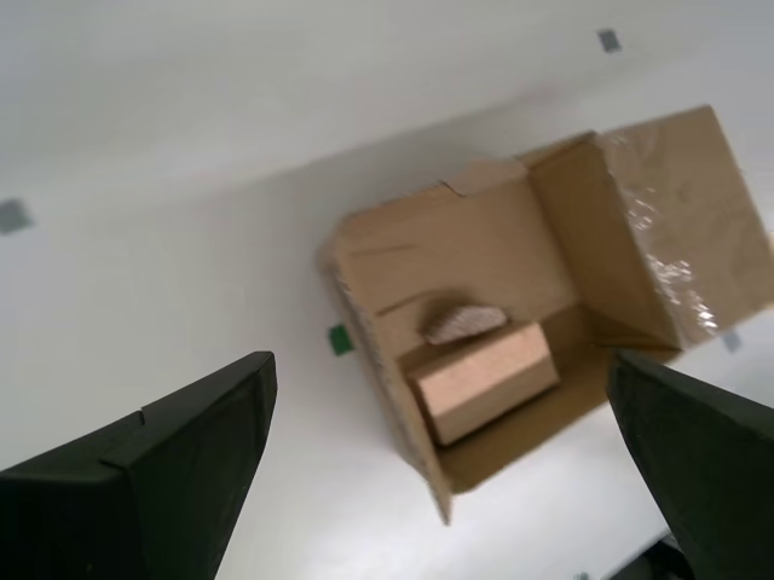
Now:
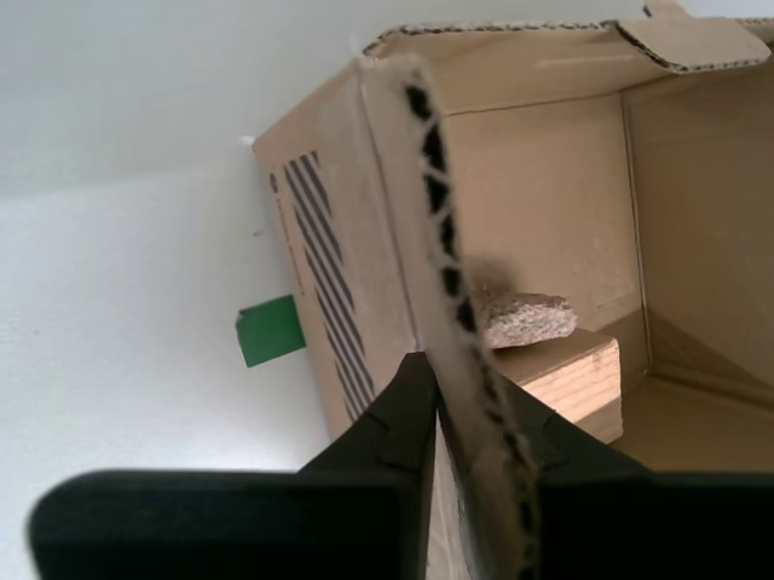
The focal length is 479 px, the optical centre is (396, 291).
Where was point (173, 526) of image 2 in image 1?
on the gripper
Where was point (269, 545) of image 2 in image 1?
on the gripper
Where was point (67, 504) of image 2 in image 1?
on the gripper
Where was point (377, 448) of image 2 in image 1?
on the gripper
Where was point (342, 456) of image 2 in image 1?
on the gripper
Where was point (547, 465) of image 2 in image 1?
on the gripper
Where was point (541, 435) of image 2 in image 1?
on the gripper
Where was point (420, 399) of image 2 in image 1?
on the gripper
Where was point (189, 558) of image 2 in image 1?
on the gripper
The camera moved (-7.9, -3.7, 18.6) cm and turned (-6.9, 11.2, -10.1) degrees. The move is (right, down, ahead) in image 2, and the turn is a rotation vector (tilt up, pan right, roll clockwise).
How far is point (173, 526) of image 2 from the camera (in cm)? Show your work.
Same point in image 1: it moves with the camera, so can't triangulate
Depth ~ 3.5 cm
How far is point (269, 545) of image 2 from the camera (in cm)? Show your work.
Same point in image 1: it moves with the camera, so can't triangulate
Depth ~ 3.6 cm
